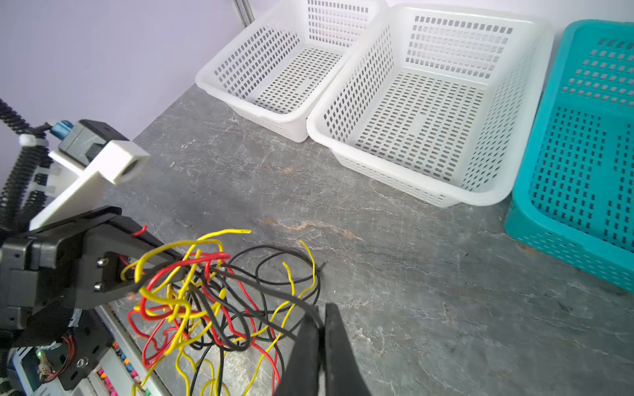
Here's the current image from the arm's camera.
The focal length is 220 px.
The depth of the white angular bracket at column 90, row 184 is 18.6cm.
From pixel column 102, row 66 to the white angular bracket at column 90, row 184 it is 50.4cm.
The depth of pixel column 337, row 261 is 33.5cm.
